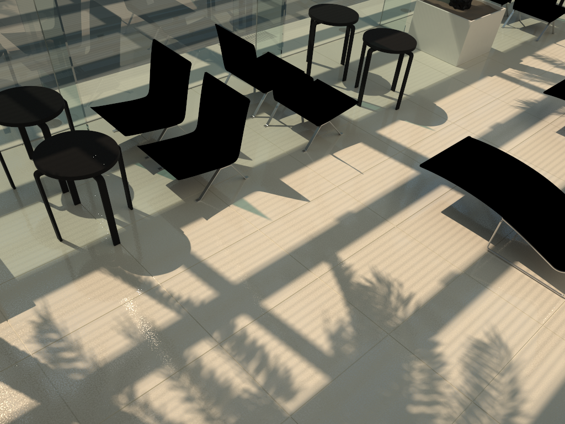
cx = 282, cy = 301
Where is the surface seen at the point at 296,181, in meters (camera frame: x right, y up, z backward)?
(0.15, 1.31, -5.26)

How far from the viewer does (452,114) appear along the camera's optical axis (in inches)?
256

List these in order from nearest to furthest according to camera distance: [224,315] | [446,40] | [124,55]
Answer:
1. [224,315]
2. [124,55]
3. [446,40]

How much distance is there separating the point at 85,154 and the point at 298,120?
2.99 metres

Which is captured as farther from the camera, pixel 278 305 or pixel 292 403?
pixel 278 305

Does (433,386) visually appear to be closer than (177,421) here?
No

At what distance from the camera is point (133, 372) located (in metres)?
3.59

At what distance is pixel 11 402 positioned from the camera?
11.0 ft

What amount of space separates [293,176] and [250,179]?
0.49 meters

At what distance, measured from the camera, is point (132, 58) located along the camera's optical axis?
560cm

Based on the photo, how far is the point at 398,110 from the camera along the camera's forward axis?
21.1 ft

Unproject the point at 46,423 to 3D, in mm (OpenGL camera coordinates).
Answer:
(-1608, -832, -3279)

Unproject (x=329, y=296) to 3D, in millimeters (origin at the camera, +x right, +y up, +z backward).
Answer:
(413, 42, -4214)

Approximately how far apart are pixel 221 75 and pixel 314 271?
3.78m

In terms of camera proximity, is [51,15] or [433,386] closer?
[433,386]

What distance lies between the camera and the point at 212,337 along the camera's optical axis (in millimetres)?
3853

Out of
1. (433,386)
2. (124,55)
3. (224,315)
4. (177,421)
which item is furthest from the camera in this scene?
(124,55)

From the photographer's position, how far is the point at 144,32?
5.51 m

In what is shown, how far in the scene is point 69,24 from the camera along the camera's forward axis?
4.91m

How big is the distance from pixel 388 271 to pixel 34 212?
3.42m

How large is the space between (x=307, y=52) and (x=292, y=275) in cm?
472

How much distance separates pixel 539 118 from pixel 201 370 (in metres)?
5.94

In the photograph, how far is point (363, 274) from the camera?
4419 millimetres
